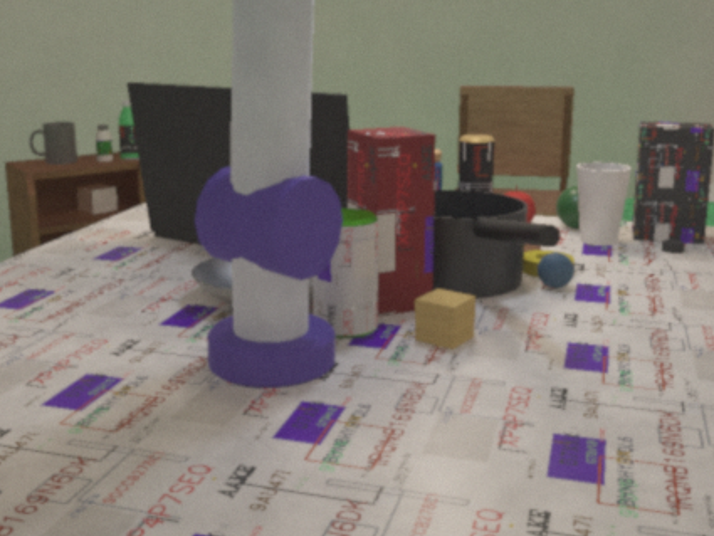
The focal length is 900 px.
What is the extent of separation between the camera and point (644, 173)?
127.8 centimetres

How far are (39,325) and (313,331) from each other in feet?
1.041

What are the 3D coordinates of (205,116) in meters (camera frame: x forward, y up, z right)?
(1.175, 0.199, -0.198)

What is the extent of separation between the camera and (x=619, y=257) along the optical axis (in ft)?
3.991

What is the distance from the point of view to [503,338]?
92.1cm

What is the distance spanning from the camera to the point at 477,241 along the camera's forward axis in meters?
1.024

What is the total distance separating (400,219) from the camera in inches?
37.88

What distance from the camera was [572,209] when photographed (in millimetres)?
1338

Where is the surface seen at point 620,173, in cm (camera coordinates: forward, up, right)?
(124.3, 12.9, 36.1)

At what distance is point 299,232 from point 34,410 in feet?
0.871

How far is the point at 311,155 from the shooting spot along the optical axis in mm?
1108

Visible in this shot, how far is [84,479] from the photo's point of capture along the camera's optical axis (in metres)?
0.644

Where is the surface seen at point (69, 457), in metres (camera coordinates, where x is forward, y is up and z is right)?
(0.674, -0.141, -0.213)

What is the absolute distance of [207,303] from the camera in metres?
1.024
